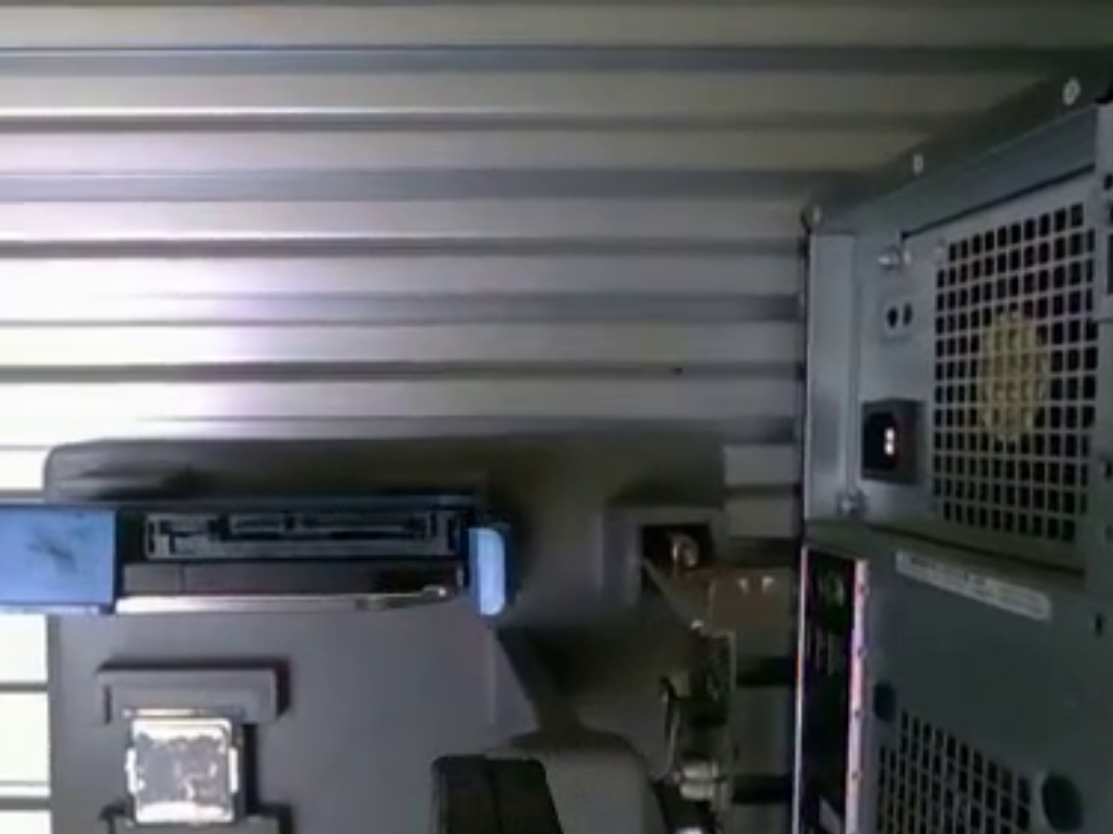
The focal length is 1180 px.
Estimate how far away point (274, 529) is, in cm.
22.6
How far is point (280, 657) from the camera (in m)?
0.374
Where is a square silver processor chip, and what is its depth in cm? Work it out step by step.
Pixel: (182, 758)
Endpoints: (126, 768), (238, 768)
Apparent size = 238 − 126 = 112 px
True size ≈ 3.5 cm
Depth = focal length × true size ÷ apparent size = 1180 × 3.5 ÷ 112 = 36.9 cm
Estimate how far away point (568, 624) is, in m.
0.376
